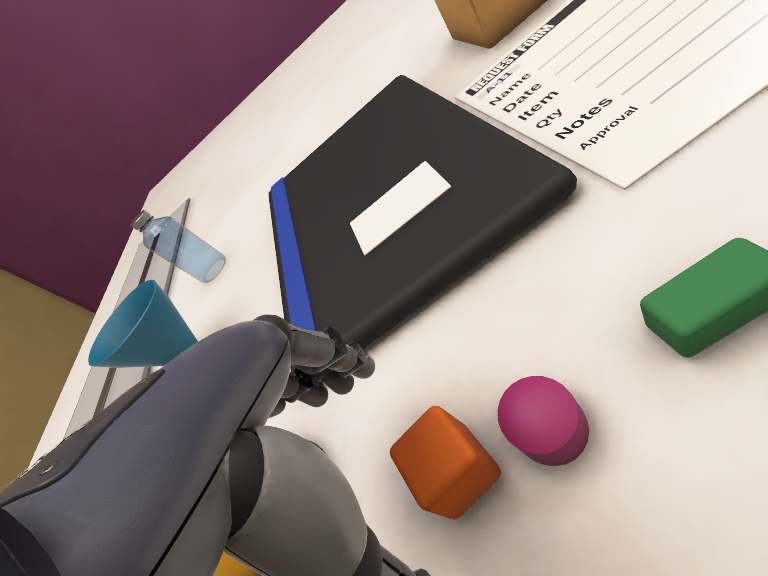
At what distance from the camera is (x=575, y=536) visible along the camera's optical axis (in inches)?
7.05

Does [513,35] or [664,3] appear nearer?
[664,3]

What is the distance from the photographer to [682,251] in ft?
0.72

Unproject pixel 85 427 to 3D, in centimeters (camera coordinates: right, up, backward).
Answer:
(-6.6, -3.1, -8.5)

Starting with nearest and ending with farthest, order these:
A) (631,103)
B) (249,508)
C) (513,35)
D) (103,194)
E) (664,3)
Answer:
(249,508), (631,103), (664,3), (513,35), (103,194)

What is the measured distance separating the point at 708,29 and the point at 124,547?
1.465 feet

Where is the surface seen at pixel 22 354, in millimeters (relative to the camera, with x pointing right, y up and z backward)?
(-1860, -342, -1974)

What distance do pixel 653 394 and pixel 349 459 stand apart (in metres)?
0.19

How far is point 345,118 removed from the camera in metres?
0.66

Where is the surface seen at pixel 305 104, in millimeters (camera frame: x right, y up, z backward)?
(-175, 410, -857)

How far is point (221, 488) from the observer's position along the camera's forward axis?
0.08 metres

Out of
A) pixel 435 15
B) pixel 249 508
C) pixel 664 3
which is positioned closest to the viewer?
pixel 249 508

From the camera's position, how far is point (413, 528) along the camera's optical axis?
223 millimetres

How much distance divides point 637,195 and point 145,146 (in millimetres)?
2346

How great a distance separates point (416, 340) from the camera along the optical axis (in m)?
0.30

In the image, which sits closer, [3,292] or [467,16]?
[467,16]

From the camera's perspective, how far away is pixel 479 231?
291 millimetres

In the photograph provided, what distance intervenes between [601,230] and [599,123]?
11.0cm

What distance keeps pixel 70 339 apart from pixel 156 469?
2.82 m

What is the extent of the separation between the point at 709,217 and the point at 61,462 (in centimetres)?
30.1

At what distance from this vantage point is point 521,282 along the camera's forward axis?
0.894 feet

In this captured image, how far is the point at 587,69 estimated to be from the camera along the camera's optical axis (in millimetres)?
355

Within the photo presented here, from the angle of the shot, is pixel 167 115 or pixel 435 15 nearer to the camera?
pixel 435 15
